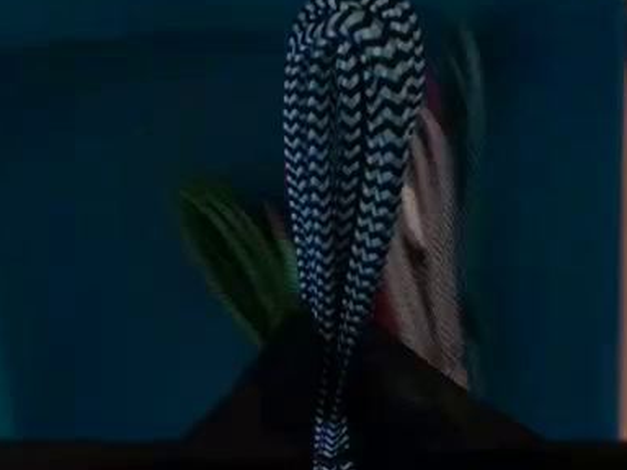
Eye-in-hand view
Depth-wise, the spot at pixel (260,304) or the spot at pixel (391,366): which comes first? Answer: The spot at pixel (391,366).
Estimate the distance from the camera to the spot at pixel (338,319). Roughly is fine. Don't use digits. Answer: Ten centimetres.
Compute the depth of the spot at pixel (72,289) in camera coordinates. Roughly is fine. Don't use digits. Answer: Fifteen centimetres.
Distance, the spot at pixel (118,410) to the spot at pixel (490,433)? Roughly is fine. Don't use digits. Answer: Twelve centimetres.
